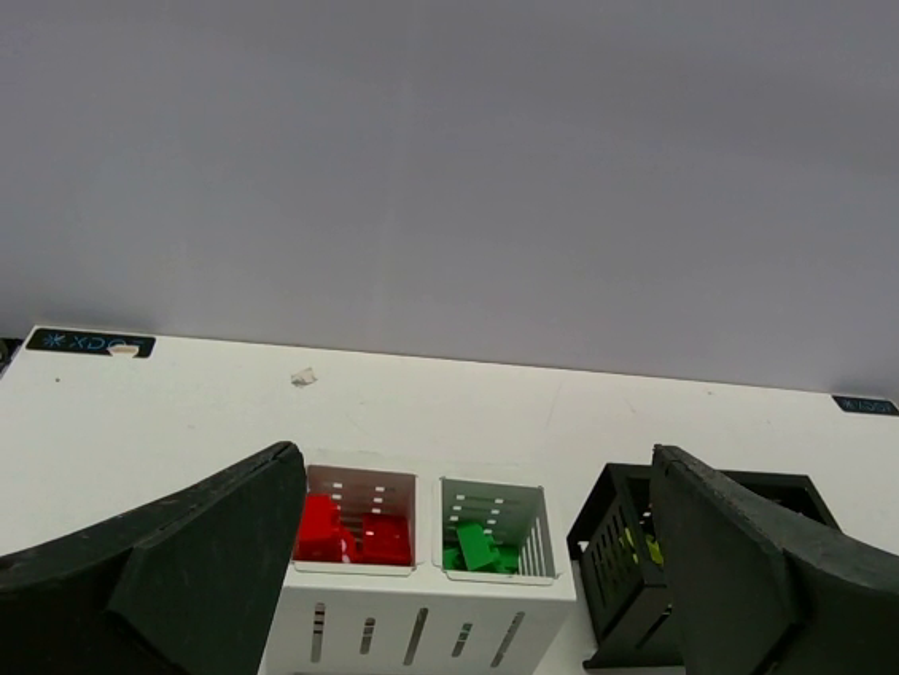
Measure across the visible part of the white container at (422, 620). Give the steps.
Actual size: about 14.9 cm
Edge pixels: (420, 674), (425, 463)
Size in the image = sqrt((425 - 420)^2 + (674 - 463)^2) = 211 px
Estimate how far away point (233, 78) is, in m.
0.507
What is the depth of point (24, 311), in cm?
61.9
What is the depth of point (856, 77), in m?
0.581
